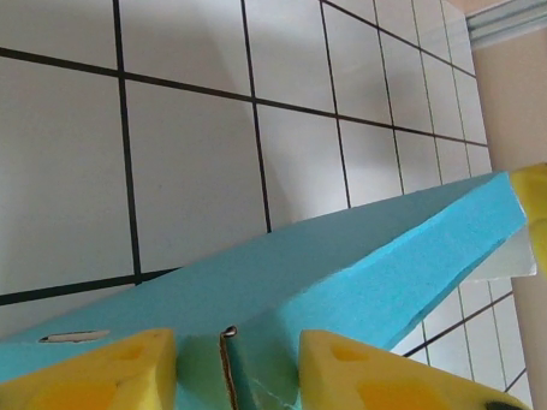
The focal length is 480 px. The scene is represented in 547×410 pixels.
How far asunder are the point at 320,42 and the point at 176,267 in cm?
22.9

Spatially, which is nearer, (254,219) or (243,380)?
(243,380)

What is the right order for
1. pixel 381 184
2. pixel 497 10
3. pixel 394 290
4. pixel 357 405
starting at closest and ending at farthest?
1. pixel 357 405
2. pixel 394 290
3. pixel 381 184
4. pixel 497 10

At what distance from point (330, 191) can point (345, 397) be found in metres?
0.297

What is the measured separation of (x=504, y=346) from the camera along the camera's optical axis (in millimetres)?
617

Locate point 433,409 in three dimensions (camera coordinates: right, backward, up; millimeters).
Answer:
(22, -70, -28)

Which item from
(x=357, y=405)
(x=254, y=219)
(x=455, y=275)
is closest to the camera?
(x=357, y=405)

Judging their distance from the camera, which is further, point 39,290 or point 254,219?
point 254,219

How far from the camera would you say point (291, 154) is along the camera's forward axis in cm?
32.9

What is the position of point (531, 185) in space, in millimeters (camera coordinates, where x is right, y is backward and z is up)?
(163, -316, 13)

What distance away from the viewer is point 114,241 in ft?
0.704

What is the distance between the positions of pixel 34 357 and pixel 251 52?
0.751ft

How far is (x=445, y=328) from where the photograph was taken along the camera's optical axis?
0.488m

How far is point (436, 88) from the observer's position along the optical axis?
1.861ft

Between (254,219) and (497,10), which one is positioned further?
(497,10)

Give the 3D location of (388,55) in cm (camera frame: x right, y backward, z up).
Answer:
(11.4, -47.5, 14.8)

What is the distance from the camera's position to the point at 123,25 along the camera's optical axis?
0.231m

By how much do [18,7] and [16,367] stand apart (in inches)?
5.74

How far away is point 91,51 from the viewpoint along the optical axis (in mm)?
216

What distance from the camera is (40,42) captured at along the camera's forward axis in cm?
19.6

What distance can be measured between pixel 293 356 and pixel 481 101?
71.8cm

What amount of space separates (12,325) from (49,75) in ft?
0.347

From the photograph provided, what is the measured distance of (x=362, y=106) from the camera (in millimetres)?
419
